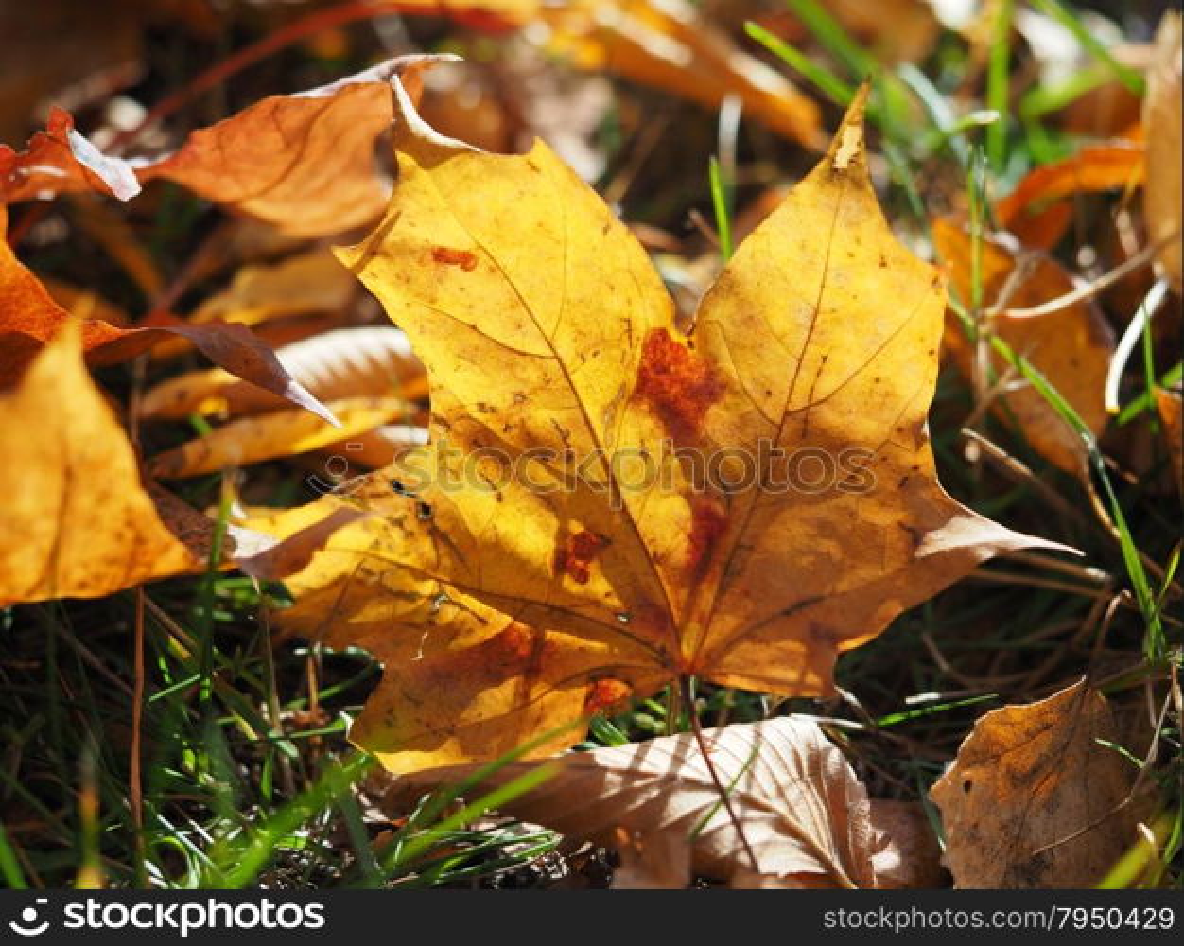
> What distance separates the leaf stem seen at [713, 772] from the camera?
26.5 cm
